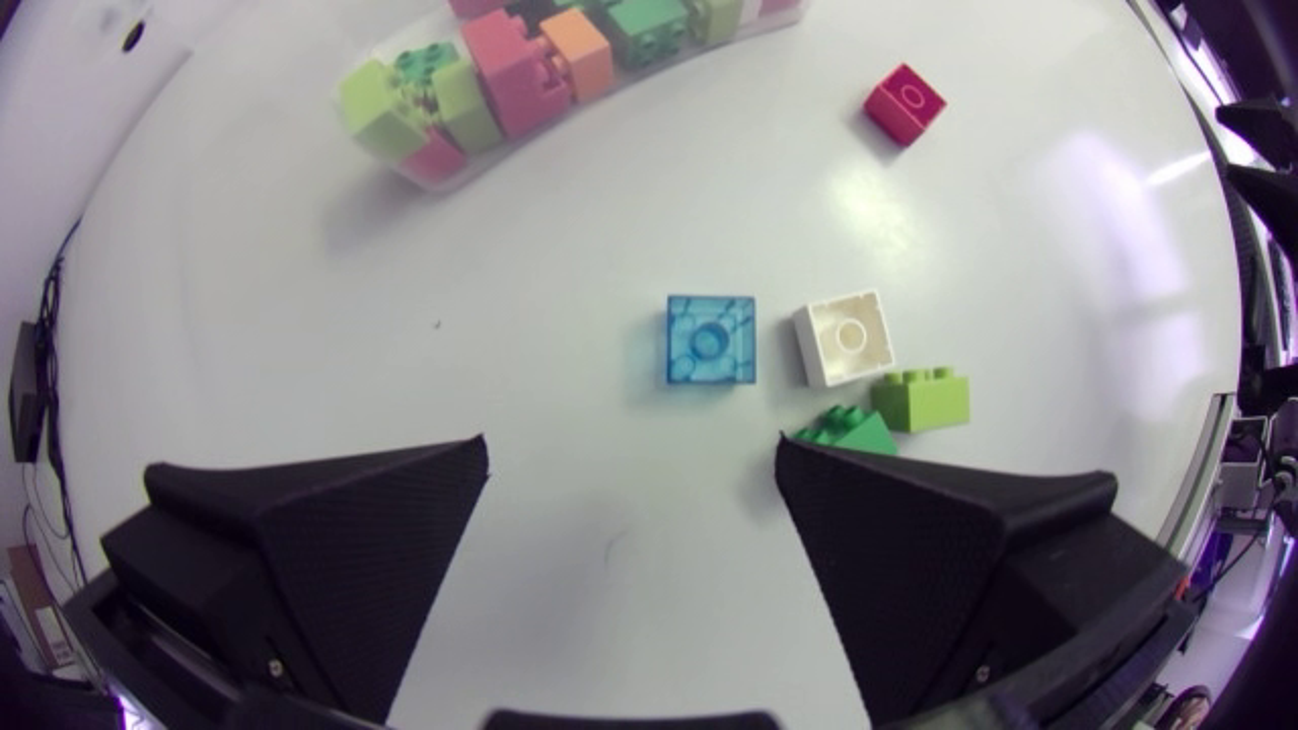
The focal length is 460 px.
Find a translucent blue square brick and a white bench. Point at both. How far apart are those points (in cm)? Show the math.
Translucent blue square brick: pixel (712, 339), depth: about 16.0 cm
White bench: pixel (305, 347), depth: about 18.8 cm
Difference across the image: about 19.1 cm
Depth difference = 18.8 - 16.0 = 2.8 cm
Distance = sqrt(difference across the image^2 + depth difference^2) = sqrt(19.1^2 + 2.8^2) = 19.3 cm
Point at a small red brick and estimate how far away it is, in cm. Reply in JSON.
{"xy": [907, 102], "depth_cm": 17.2}
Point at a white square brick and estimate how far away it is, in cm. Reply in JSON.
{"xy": [842, 337], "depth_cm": 16.0}
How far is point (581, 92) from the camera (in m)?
0.182
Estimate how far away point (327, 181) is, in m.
0.200
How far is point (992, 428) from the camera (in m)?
0.171
